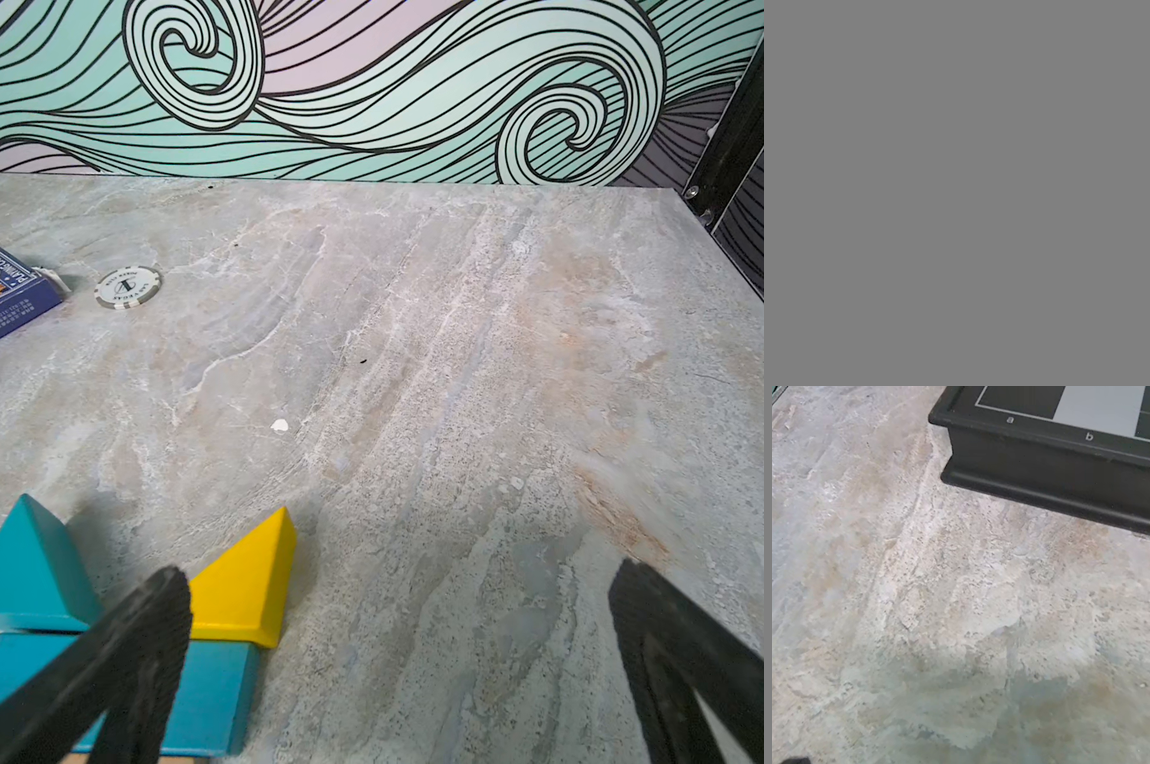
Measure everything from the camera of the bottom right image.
From the camera's point of view, which is nearer: the spot at [984, 501] or the spot at [913, 416]? Tell me briefly.
=> That would be the spot at [984, 501].
Camera distance of the spot at [782, 520], in cm? Tell me briefly.
=> Depth: 23.9cm.
Answer this for the image: the spot at [798, 630] closer to the camera than the spot at [916, 726]?
=> No
